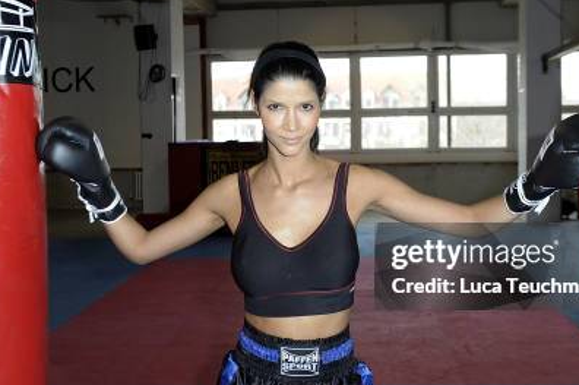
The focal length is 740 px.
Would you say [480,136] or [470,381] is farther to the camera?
[480,136]

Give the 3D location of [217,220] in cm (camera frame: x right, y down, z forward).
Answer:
(-18, 7, 186)

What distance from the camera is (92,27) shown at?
11.7 meters

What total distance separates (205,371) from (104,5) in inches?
354

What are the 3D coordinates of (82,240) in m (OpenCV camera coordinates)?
(-2.43, 0.56, 8.75)

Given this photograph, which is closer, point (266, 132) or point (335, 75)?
point (266, 132)

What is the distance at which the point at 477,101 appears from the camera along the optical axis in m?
12.3

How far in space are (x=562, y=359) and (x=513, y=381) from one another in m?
0.52

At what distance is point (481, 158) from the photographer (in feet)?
40.0

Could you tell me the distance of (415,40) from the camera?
40.3ft

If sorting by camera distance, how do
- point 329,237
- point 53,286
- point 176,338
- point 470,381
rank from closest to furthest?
point 329,237 < point 470,381 < point 176,338 < point 53,286

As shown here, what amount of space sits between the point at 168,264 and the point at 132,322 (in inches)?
93.3

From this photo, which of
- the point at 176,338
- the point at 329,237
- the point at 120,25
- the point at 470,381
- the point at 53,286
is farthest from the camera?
the point at 120,25

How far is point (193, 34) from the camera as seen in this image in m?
12.7

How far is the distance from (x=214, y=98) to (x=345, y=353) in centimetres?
1139

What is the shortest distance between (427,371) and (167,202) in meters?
6.53

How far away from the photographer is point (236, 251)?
68.0 inches

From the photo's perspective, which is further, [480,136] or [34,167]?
[480,136]

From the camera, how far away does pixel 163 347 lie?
432 cm

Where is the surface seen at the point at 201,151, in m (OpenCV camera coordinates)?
(-1.07, -0.50, 9.00)

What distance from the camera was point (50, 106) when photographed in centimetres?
1206

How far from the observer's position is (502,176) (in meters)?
12.2

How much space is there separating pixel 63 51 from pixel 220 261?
240 inches
